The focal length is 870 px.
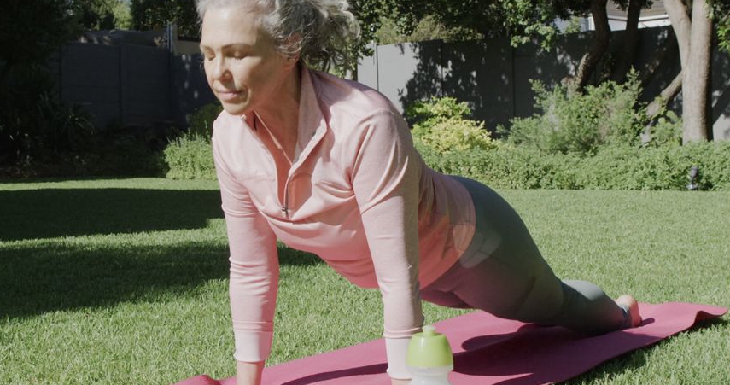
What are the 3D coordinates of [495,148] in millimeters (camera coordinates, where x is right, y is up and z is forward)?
(2324, 775, 15503)

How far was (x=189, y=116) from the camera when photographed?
2006 centimetres

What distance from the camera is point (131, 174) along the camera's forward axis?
1814 cm

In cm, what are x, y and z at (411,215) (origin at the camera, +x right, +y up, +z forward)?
(14, -7, 253)

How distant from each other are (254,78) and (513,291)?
1.31 meters

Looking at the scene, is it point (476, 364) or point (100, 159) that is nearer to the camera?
point (476, 364)

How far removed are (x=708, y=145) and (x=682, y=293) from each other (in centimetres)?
793

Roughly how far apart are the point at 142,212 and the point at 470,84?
10222 mm

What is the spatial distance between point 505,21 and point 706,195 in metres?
7.62

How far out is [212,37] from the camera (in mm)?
2439

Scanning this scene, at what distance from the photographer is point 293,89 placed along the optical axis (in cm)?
262

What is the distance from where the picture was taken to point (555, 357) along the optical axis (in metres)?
3.51

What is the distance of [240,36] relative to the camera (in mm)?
2406

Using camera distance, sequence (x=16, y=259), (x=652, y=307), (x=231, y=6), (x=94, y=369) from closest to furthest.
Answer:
(x=231, y=6) → (x=94, y=369) → (x=652, y=307) → (x=16, y=259)

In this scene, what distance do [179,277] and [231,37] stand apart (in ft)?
12.6

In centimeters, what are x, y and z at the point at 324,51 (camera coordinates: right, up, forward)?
(-12, 43, 268)

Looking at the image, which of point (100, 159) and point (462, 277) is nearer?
point (462, 277)

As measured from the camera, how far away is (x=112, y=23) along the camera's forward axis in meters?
54.4

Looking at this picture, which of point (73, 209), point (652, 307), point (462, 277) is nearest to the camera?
point (462, 277)

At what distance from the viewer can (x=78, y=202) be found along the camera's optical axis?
11647 millimetres

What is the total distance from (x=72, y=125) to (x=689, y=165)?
41.5 ft

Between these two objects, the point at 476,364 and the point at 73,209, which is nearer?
the point at 476,364

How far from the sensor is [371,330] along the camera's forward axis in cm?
443
